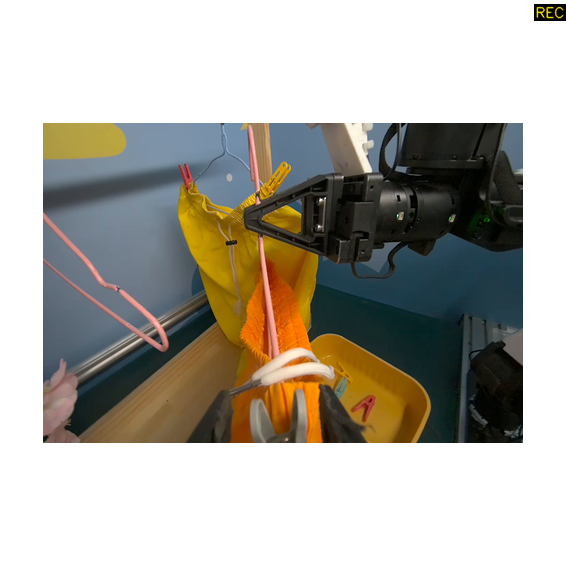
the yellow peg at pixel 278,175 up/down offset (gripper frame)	Up by 70 millimetres.
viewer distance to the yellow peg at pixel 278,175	329 millimetres.
